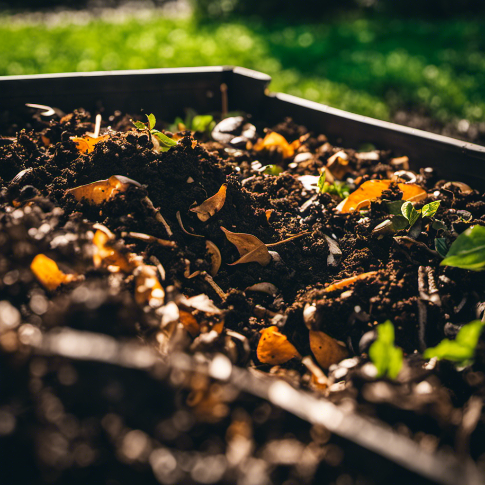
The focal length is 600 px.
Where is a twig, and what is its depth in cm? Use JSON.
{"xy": [148, 238], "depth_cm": 46.2}
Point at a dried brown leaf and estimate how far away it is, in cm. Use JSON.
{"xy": [102, 188], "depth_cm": 48.9}
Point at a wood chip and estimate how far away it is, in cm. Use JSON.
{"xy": [348, 281], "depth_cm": 47.1}
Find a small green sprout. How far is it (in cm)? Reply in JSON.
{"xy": [410, 214], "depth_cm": 49.8}
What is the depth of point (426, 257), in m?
0.49
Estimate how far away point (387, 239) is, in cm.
51.4
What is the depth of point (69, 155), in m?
0.54
